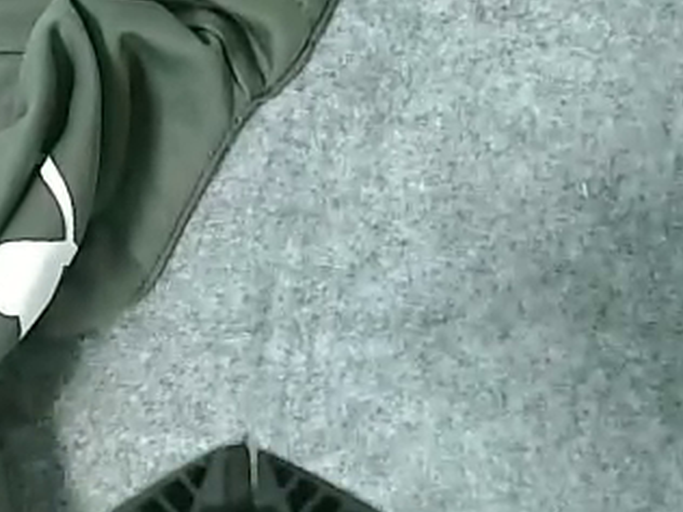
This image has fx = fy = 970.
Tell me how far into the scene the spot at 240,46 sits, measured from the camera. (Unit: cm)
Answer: approximately 24.4 cm
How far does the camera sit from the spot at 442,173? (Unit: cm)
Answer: approximately 24.8 cm
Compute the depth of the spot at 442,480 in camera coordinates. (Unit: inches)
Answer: approximately 9.4 in
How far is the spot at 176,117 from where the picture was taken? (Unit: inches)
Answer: approximately 9.6 in
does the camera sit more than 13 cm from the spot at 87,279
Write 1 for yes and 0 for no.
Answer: 1
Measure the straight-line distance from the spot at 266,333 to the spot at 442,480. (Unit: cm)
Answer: approximately 5.7 cm
